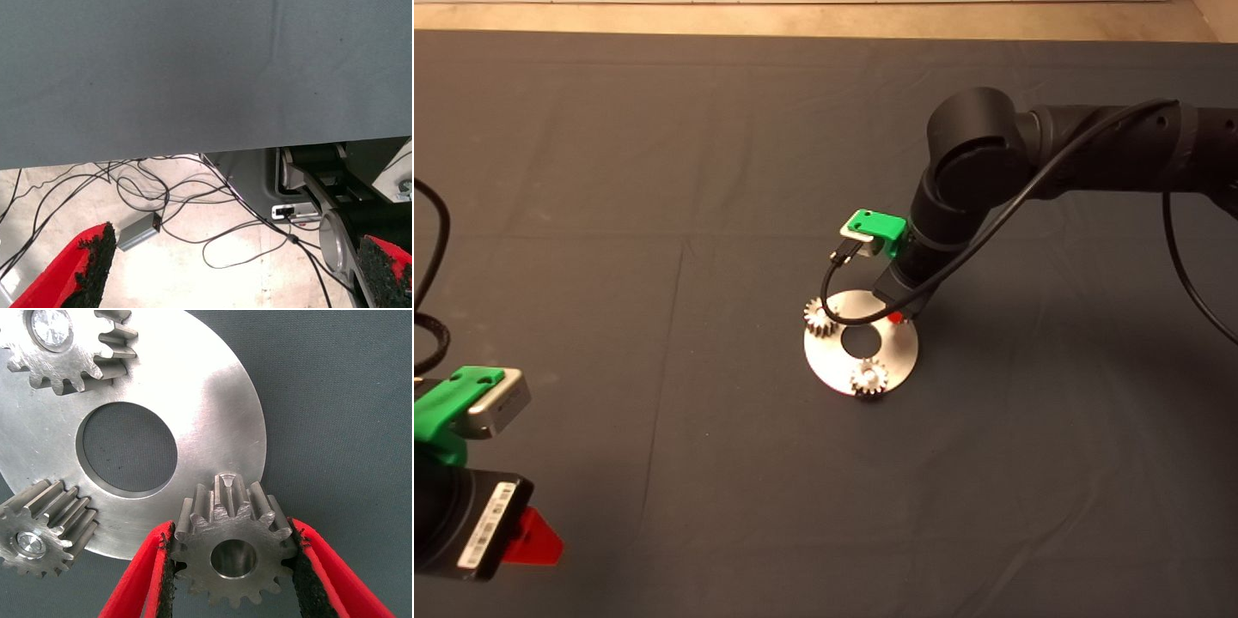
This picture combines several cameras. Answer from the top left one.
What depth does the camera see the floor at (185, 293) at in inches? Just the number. 68.2
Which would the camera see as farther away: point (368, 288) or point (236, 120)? point (236, 120)
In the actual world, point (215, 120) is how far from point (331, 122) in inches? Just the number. 3.5
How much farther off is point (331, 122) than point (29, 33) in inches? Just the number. 1.6
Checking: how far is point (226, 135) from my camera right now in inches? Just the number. 9.9
